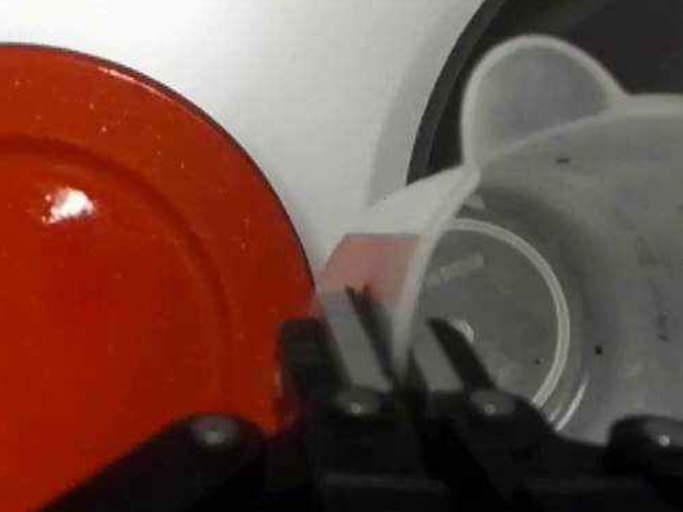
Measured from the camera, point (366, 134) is 0.454 m away.
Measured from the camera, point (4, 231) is 0.416 m away.
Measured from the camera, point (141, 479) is 0.110 m away.
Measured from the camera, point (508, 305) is 0.232 m away.
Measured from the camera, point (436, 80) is 0.458 m away.
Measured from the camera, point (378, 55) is 0.453 m away.
